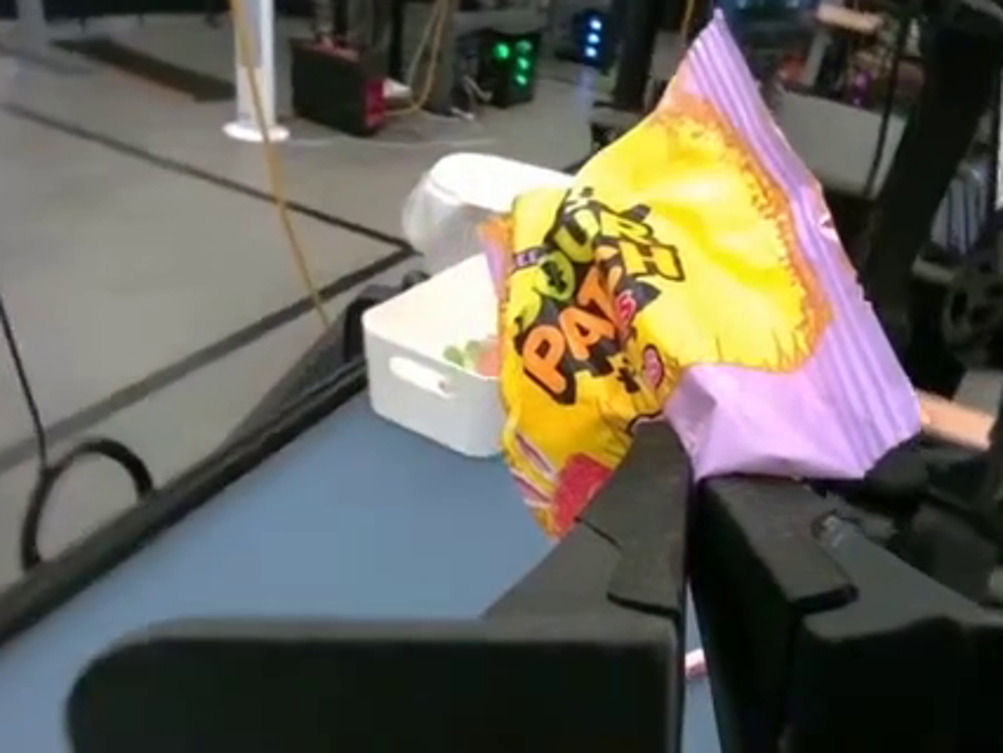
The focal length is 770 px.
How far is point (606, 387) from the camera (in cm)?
11.1
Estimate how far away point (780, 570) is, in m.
0.065
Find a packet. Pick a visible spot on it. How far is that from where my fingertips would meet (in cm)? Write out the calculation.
Where the fingertips would meet: pixel (676, 469), depth ≈ 11.0 cm
Packet: pixel (686, 318), depth ≈ 10.4 cm
Forward = object depth - fingertip depth = 10.4 - 11.0 = -0.6 cm
Right of the fingertips ≈ 0.1 cm
Down from the fingertips ≈ -2.1 cm
Distance = √(forward² + right² + down²) = √((-0.6)² + 0.1² + (-2.1)²) = 2.2 cm
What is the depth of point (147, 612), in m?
0.426
